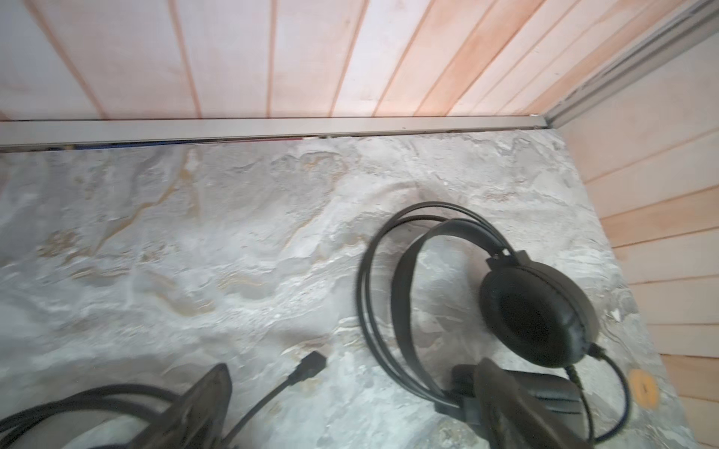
Where does the smooth-cupped headphones sit laterally compared with the fingertips? Measure in cm. No need to be exact. Positive means right.
Answer: 18
Tell me if the wide strap is further right than the fingers. Reply YES or NO.
Answer: YES
